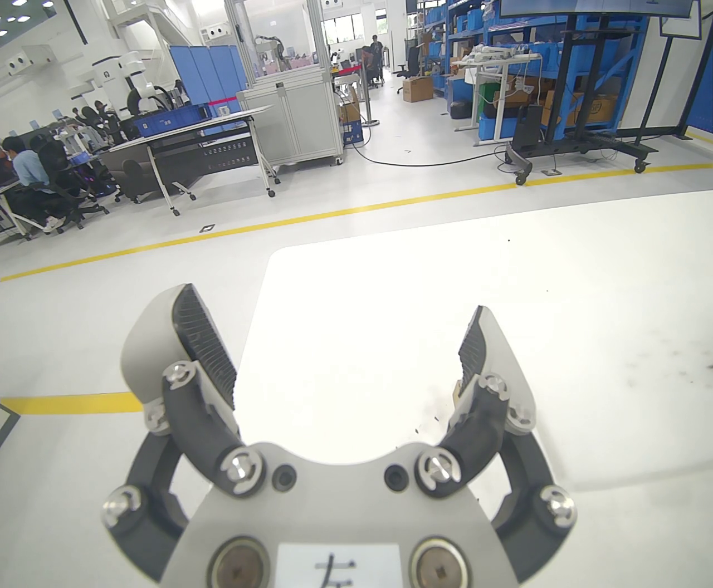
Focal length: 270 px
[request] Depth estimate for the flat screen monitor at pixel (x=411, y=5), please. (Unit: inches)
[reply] 197.3
